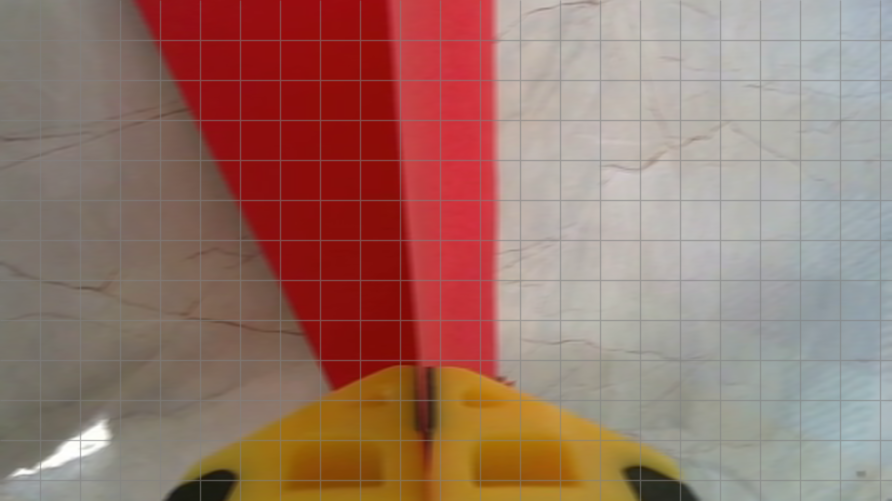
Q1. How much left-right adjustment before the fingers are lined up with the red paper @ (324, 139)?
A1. left: 1.9 centimetres

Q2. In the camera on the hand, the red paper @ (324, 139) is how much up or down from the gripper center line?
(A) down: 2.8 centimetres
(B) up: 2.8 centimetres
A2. (B) up: 2.8 centimetres

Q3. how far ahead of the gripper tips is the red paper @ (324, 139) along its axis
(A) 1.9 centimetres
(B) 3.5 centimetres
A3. (B) 3.5 centimetres

